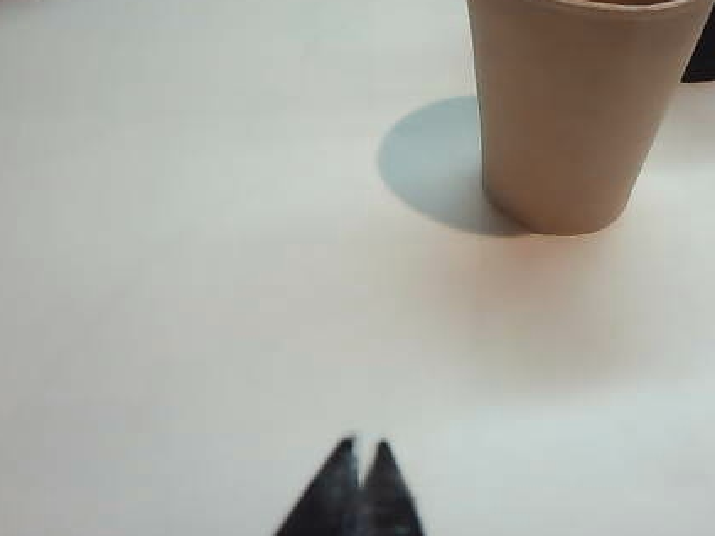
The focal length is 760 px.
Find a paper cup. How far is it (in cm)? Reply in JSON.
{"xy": [594, 53], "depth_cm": 19.7}
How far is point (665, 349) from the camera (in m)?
0.23
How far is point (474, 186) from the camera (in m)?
0.27
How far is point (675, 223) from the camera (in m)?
0.26
